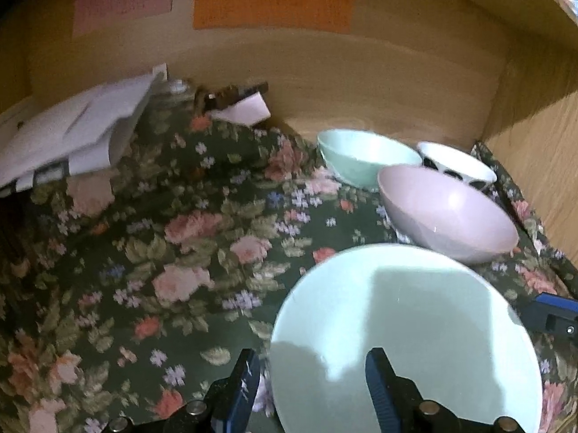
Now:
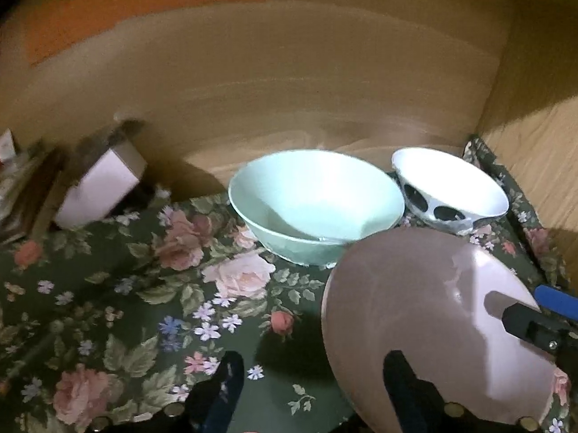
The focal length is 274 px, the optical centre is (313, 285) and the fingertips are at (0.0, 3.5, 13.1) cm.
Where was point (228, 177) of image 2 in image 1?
[309, 139]
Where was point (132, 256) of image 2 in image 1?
[258, 155]
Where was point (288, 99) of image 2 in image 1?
[354, 97]
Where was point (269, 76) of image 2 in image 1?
[345, 81]
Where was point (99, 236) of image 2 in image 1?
[245, 134]
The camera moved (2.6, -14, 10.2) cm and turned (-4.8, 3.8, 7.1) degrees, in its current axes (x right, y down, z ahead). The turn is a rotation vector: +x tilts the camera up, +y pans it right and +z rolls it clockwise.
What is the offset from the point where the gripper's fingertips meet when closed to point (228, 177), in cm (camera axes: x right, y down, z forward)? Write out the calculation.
Match in image 1: (309, 139)
Lens distortion: too large to triangulate
Depth by eye ~ 25.3 cm
Right of the camera ~ -8.5 cm
Down from the camera ~ -11.0 cm
From the fingertips = (right, down, depth) - fingertips = (-8.5, -11.0, 25.3) - (0.0, 3.5, 13.1) = (-8.5, -14.5, 12.2) cm
If I closed now, would that point be between the fingertips? no
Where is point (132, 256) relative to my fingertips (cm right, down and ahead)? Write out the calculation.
Match in image 1: (258, 155)
Lens distortion: too large to triangulate
Depth by eye ~ 16.0 cm
Right of the camera ~ -12.6 cm
Down from the camera ~ -2.0 cm
From the fingertips = (right, down, depth) - fingertips = (-12.6, -2.0, 16.0) - (0.0, 3.5, 13.1) = (-12.6, -5.5, 2.9) cm
If I closed now, would that point be between the fingertips? no
